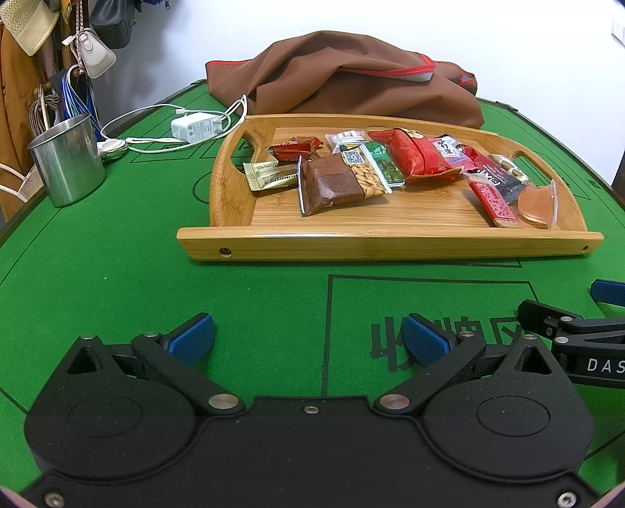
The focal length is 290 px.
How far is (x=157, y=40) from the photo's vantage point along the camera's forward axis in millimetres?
666

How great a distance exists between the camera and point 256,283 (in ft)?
0.600

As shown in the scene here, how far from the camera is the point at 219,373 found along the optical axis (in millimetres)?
136

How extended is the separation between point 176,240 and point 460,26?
0.917 m

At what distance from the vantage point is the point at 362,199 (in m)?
0.237

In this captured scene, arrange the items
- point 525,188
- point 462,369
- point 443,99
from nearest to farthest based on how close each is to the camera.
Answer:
point 462,369
point 525,188
point 443,99

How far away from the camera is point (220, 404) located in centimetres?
5.8

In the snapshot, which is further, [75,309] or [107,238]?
[107,238]

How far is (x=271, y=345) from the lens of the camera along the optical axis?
151 mm

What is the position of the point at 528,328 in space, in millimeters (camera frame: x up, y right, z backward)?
(-53, 138, -143)

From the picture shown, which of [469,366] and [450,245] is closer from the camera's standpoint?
[469,366]

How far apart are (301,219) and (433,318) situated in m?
0.116

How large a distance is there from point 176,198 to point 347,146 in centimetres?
17.5

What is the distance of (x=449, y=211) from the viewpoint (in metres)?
0.229

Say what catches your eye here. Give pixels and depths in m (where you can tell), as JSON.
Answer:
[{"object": "brown almond bar", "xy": [336, 186], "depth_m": 0.219}, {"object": "brown bag", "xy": [352, 78], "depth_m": 0.343}, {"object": "steel cup", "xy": [66, 160]}, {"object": "white charger", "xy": [195, 127], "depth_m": 0.349}, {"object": "red bag", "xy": [410, 156], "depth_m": 0.242}, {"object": "jelly cup", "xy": [539, 199], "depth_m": 0.199}]

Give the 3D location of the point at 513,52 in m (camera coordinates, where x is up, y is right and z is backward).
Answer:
(0.611, 0.637, -0.591)

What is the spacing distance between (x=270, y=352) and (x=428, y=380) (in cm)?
9.8

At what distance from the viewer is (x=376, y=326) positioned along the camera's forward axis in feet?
0.524
